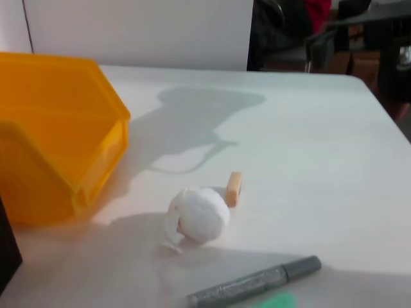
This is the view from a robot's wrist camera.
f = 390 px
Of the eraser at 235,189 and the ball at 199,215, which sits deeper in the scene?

The eraser.

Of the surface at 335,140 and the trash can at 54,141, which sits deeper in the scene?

The surface at 335,140.

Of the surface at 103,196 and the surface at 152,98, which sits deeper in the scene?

The surface at 152,98.

